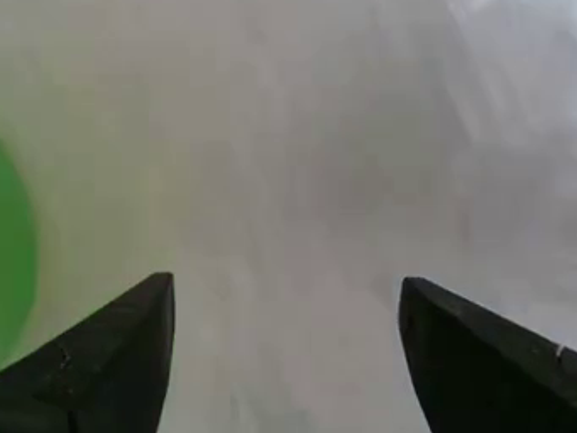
Q: Estimate, in the real 3D scene, the distance from the spot at x=462, y=257 to the spot at x=97, y=17.
A: 12.6 cm
Q: how far away is the spot at x=291, y=344 from the camera in this shot
A: 17.5 cm
Q: Please tell me the depth of the spot at x=105, y=24 as seen from the camera.
A: 15.6 cm
Q: Find the difference in distance from the camera, the spot at x=83, y=241 versus the spot at x=381, y=151.
A: 2.4 cm
Q: For this image, determine the depth of the spot at x=437, y=271.
A: 16.0 cm
Q: does the spot at x=97, y=17 exceed 7 cm in distance from the camera
True or false?
A: true
Q: If I'm looking through this camera, how far away is the spot at x=462, y=257?
A: 15.8 cm
